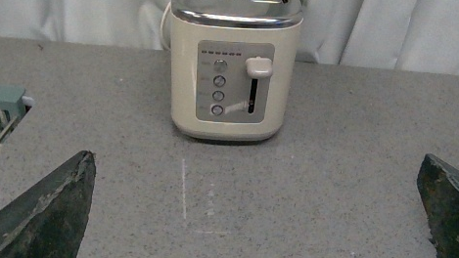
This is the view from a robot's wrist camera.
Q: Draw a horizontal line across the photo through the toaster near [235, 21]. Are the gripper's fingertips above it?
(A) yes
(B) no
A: B
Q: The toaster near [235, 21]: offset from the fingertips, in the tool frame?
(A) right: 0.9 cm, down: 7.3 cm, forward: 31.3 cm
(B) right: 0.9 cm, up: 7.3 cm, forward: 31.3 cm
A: A
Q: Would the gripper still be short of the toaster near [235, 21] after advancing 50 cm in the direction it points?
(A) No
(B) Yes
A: A
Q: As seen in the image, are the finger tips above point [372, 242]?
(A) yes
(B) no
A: A
